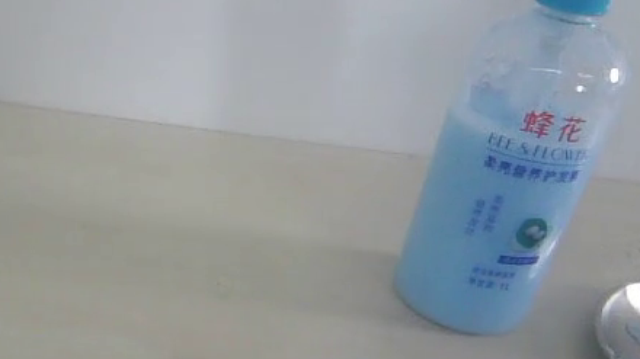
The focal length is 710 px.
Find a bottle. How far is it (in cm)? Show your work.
Location: (527, 124)
Edge pixels: (452, 105), (593, 163)
Size in the image = sqrt((593 - 452)**2 + (163 - 105)**2) = 152 px
Actual size ~ 8.2 cm
Depth = focal length * actual size / size in the image = 710 * 8.2 / 152 = 38.3 cm
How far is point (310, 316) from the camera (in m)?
0.453
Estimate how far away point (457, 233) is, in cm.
42.8
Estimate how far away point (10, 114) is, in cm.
65.8
